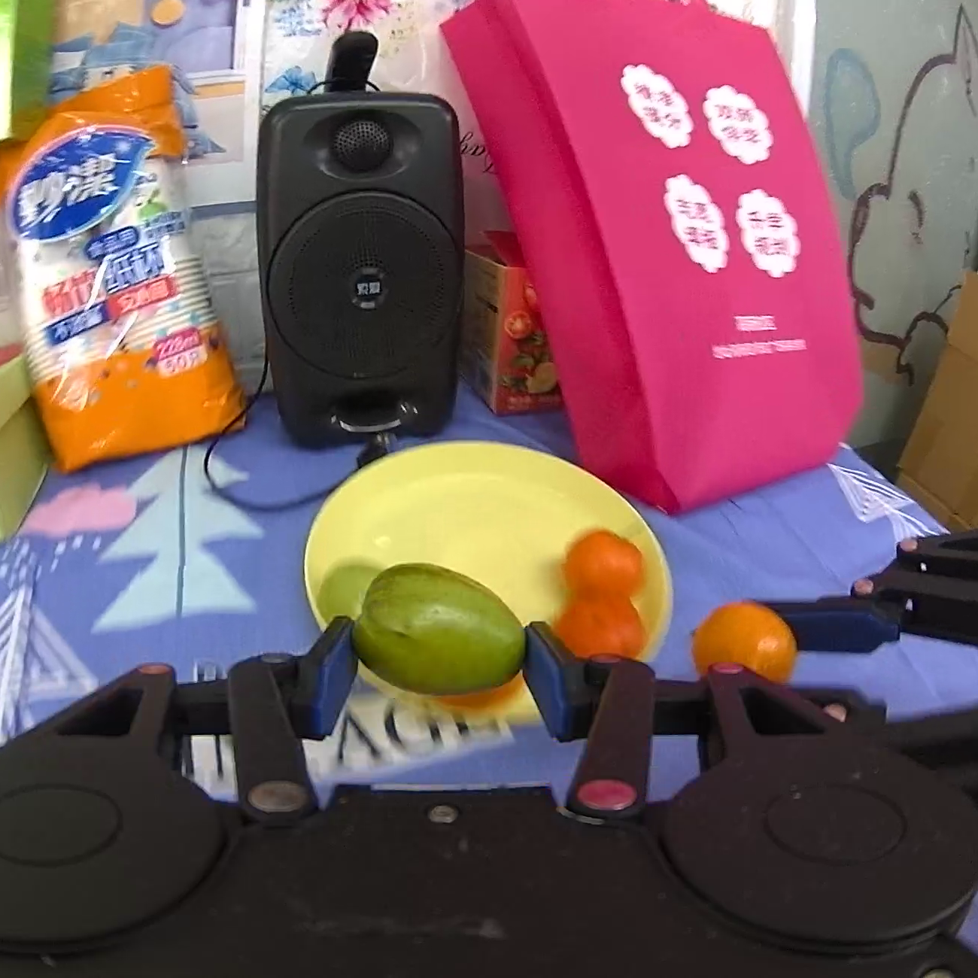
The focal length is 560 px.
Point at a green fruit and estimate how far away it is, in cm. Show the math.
Position in the image: (433, 633)
Opposite edges: (362, 608), (521, 660)
Apparent size = sqrt((521 - 362)^2 + (660 - 608)^2) = 167 px
True size ≈ 4.3 cm
Depth = focal length * true size / apparent size = 560 * 4.3 / 167 = 14.4 cm
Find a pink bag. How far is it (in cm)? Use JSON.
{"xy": [646, 130], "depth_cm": 30.3}
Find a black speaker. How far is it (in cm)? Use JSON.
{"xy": [358, 174], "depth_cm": 28.4}
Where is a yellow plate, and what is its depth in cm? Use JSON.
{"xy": [496, 514], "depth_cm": 32.5}
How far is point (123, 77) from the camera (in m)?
0.27
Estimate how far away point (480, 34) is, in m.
0.30
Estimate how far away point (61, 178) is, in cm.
25.1
